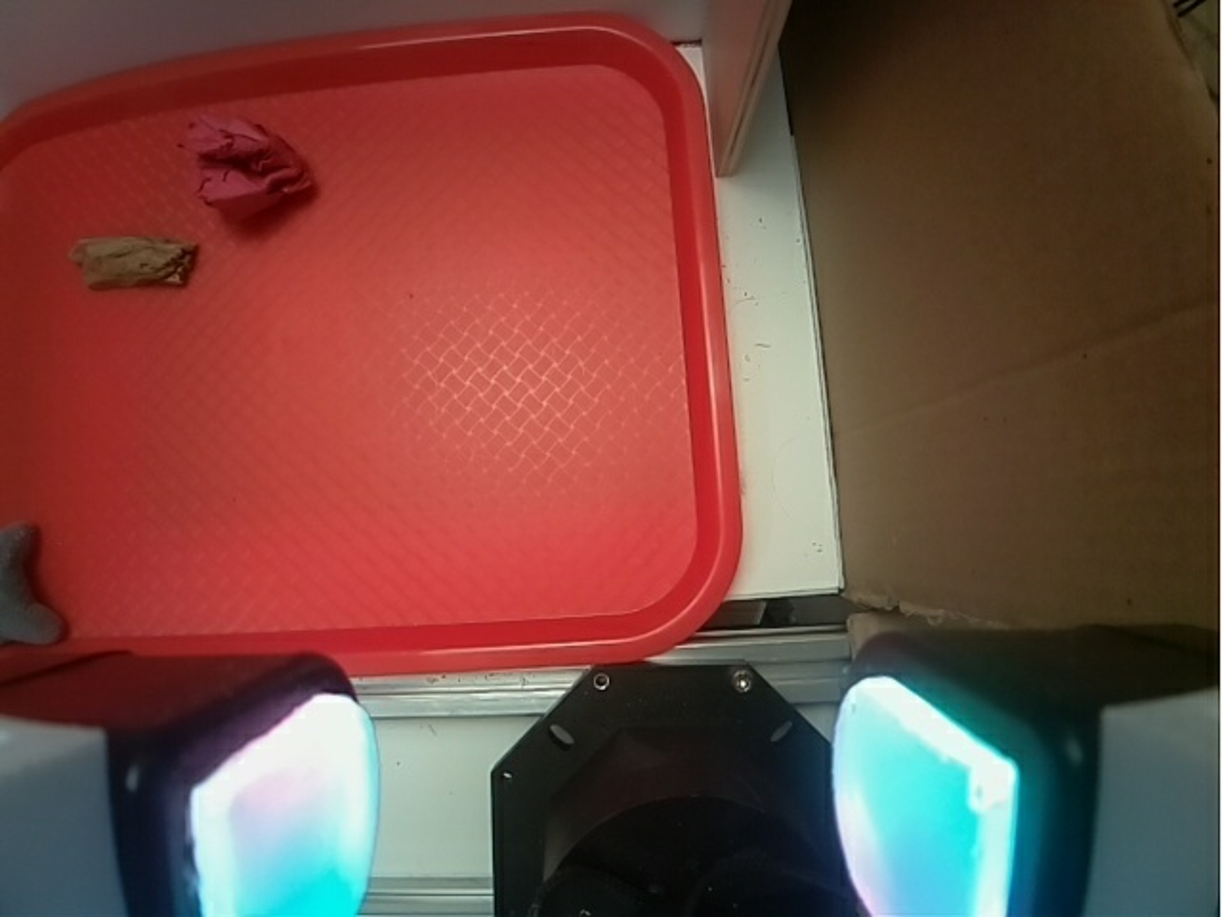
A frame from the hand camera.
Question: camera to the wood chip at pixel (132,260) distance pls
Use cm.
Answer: 33.1 cm

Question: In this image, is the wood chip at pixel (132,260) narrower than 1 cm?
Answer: No

